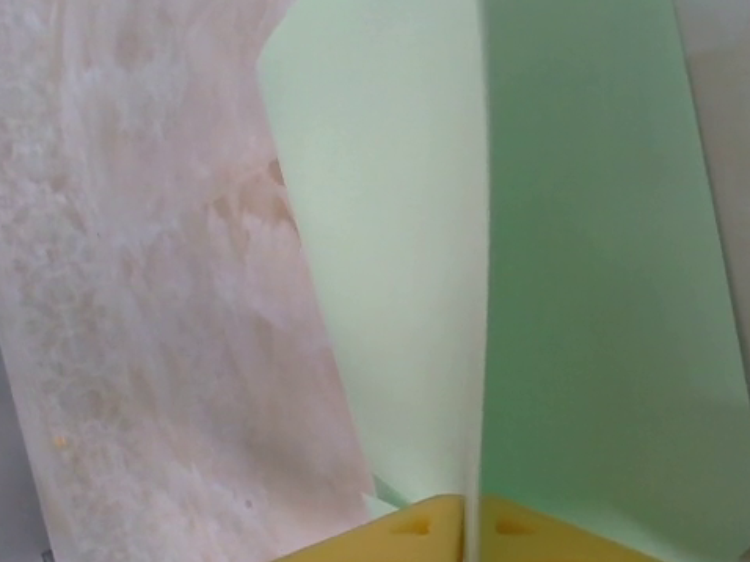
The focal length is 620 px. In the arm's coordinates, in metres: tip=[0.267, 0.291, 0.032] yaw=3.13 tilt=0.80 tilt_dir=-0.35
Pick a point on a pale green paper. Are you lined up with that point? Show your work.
Pale green paper: pixel (371, 69)
Going straight down, the gripper lands at: (551, 474)
Offset right in the picture ≈ -0.044 m
Offset up in the picture ≈ 0.071 m
Picture right, in the arm's axes = (cos(yaw), sin(yaw)) = (cos(3.13), sin(3.13)) = (-1.000, 0.012)
Picture up, in the arm's axes = (-sin(yaw), cos(yaw)) = (-0.012, -1.000)
Move = offset right × picture right + offset up × picture up = -0.044 × (-1.000, 0.012) + 0.071 × (-0.012, -1.000) = (0.043, -0.072) m
New position = tip + move = (0.267, 0.291) + (0.043, -0.072) = (0.310, 0.219) m
Length of the move = √(0.043² + (-0.072)²) = 0.084 m
Lined up (within 0.02 m)? 0.084 ≥ 0.02, so no
